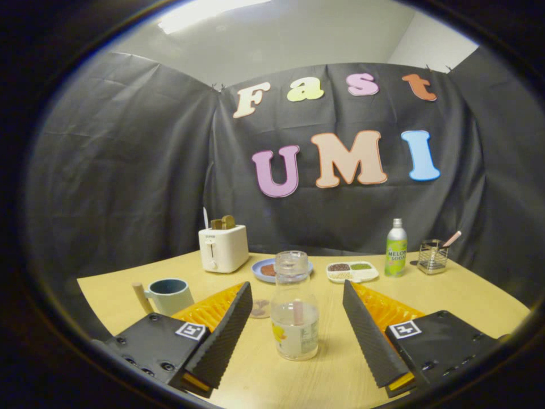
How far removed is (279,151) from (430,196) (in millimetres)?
844

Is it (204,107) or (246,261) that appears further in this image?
(204,107)

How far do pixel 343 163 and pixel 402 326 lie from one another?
0.892 metres

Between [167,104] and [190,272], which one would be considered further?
[167,104]

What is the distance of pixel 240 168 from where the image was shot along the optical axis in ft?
3.818

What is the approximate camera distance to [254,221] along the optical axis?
109.2 centimetres

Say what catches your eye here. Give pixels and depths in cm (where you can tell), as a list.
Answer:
- green soda bottle [395,249]: 42.2 cm
- white toaster [223,247]: 60.8 cm
- white divided dish [352,271]: 50.8 cm
- blue plate [258,272]
- clear glass bottle [293,309]
- cup [168,296]: 24.5 cm

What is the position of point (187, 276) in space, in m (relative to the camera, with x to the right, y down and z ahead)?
(-0.317, 0.286, 0.574)

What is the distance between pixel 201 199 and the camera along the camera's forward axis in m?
1.223

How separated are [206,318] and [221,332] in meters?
0.018

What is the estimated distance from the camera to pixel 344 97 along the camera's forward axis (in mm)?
850

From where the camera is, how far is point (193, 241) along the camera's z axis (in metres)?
1.119

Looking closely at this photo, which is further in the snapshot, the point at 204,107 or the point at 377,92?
the point at 204,107

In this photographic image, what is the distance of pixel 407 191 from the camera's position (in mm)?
690

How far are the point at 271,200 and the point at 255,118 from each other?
65.6 centimetres

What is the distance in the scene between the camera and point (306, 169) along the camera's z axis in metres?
0.938

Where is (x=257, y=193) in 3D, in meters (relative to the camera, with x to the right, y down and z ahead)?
(-0.089, -0.074, 1.088)

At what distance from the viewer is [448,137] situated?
54.7 centimetres
